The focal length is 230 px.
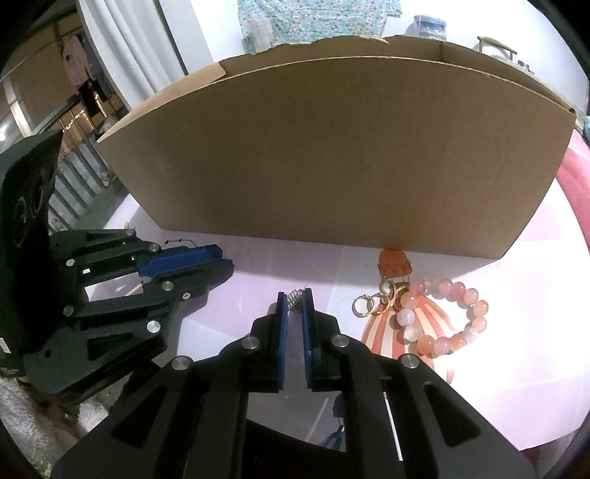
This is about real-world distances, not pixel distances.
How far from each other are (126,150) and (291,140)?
114 mm

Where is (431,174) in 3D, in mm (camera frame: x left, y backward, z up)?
(-59, -80, 29)

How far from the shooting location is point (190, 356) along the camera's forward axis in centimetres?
12.2

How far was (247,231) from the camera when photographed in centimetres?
16.1

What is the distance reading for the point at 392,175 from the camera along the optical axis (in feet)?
0.29

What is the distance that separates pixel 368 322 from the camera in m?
0.11

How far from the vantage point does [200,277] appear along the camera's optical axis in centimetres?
12.7

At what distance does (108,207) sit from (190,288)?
195.3cm

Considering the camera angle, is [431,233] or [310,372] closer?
[310,372]

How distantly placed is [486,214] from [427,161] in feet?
0.16

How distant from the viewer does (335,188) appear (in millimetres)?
104

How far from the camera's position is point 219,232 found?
174mm

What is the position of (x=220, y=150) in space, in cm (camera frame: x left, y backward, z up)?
(3.5, -9.9, 4.5)

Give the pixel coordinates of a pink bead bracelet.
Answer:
(446,316)

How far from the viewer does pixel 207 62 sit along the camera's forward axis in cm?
118.4

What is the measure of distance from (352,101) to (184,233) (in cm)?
17.6

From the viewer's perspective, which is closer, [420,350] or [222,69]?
[420,350]
